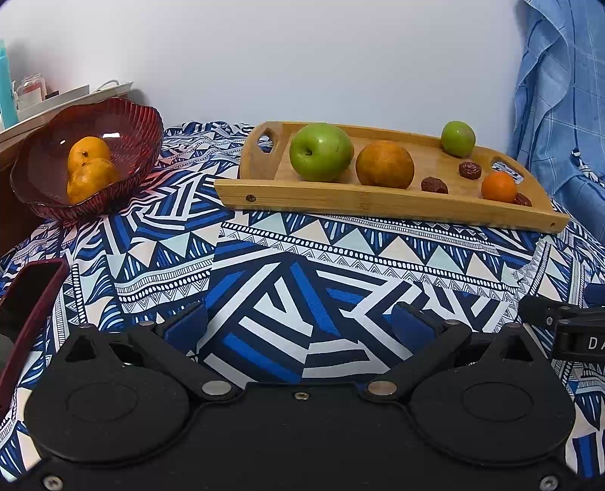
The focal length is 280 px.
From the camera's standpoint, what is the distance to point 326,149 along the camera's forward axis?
0.754 feet

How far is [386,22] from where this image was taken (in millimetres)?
444

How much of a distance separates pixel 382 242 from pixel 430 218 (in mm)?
59

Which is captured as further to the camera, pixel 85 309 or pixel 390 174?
pixel 390 174

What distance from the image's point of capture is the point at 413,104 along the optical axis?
0.55 meters

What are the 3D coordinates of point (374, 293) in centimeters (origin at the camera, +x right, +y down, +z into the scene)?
(4.5, 3.4, 16.8)

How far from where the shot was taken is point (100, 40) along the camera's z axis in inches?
16.92

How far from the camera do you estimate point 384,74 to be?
51.5 centimetres

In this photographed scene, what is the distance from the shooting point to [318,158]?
233 mm

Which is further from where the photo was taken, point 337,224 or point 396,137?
point 396,137

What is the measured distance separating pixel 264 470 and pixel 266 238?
0.18 m

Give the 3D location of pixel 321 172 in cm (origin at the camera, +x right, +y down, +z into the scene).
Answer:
(1.7, -5.6, 23.8)

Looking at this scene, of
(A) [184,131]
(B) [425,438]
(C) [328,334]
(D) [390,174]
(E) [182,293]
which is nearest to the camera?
(B) [425,438]

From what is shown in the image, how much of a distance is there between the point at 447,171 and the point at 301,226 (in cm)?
22.8

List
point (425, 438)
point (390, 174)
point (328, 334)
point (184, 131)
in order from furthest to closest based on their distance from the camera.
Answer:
point (184, 131), point (390, 174), point (328, 334), point (425, 438)

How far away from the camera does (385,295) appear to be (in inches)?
6.52

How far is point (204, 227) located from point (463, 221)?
22.7cm

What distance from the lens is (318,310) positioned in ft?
0.52

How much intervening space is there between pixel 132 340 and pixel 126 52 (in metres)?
0.71

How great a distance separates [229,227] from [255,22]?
0.50 m

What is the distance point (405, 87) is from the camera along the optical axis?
527 mm

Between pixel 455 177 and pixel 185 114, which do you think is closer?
pixel 455 177

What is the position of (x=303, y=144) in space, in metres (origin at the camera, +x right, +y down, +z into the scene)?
(0.002, -0.081, 0.236)
